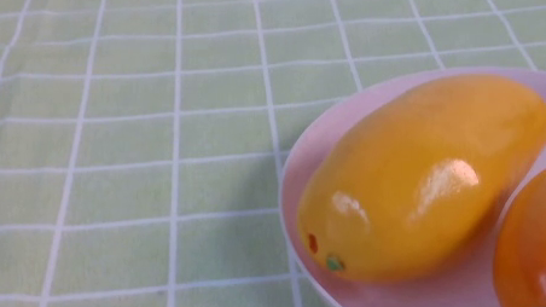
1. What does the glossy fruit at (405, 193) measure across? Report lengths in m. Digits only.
0.061
